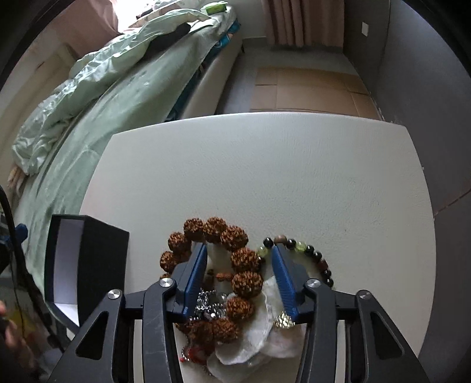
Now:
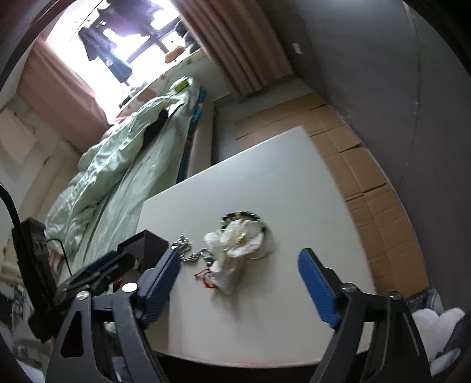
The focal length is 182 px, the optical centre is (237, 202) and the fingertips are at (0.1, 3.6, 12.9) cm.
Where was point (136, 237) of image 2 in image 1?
[75, 216]
